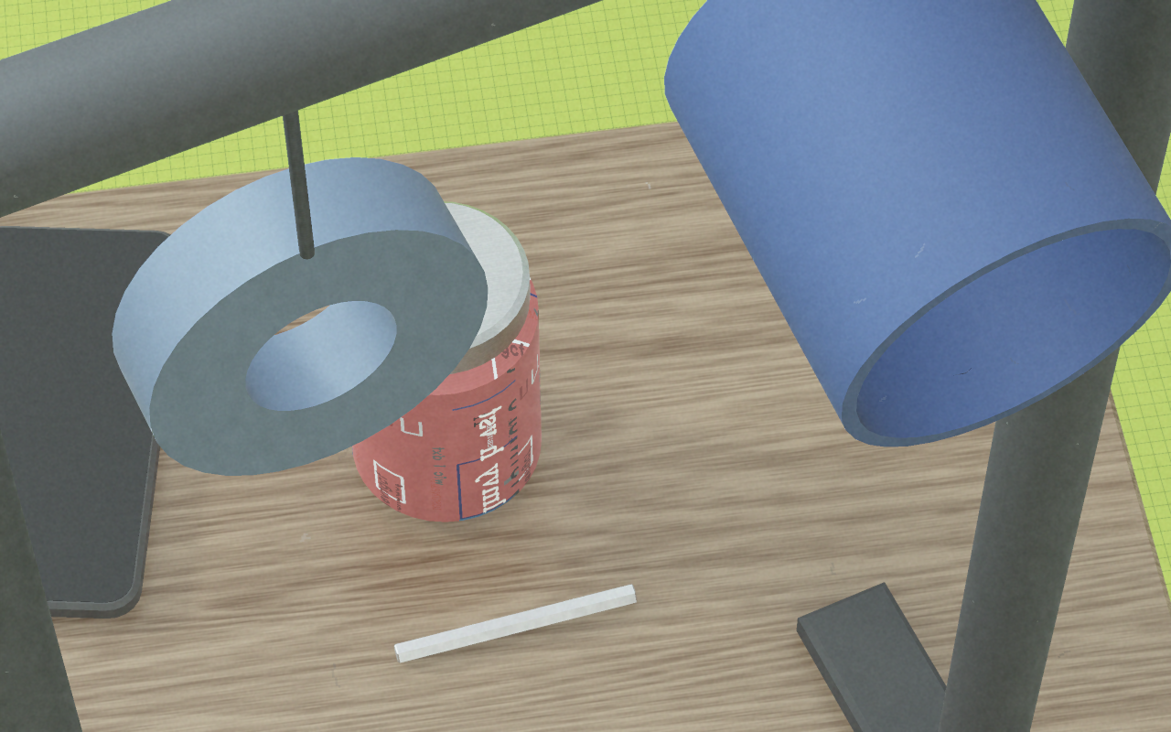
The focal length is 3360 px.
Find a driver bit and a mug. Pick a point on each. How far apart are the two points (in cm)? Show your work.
Driver bit: pixel (515, 623), depth ≈ 103.0 cm
Mug: pixel (923, 200), depth ≈ 58.7 cm
Offset across the image ≈ 13.5 cm
Depth offset = 103.0 - 58.7 = 44.3 cm
Straight-line distance = sqrt(offset across the image^2 + depth offset^2) = sqrt(13.5^2 + 44.3^2) = 46.3 cm
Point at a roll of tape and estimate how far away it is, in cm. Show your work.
Pixel: (264, 285)
Edges: (140, 408), (456, 223)
Apparent span = sqrt((456 - 140)^2 + (408 - 223)^2) = 366 px
Physical span ≈ 7.0 cm
Distance = focal length * physical span / apparent span = 3360 * 7.0 / 366 = 64.3 cm
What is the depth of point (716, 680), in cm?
102.6
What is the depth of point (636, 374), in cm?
108.8
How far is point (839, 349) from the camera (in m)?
0.60
